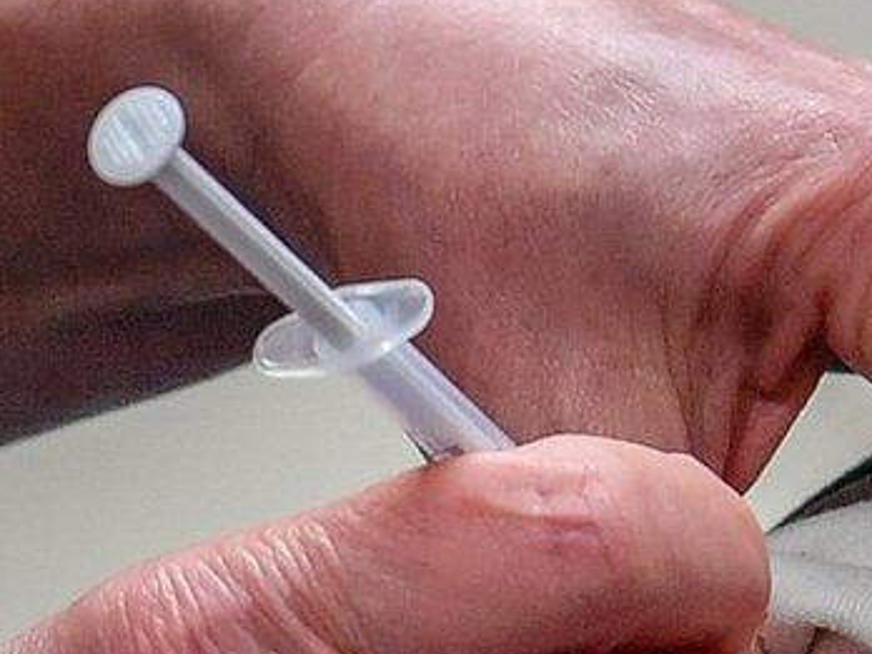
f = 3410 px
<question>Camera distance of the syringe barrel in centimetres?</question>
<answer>That's 34.2 cm.</answer>
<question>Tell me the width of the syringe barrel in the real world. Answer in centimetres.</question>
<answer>Approximately 0.7 cm.</answer>
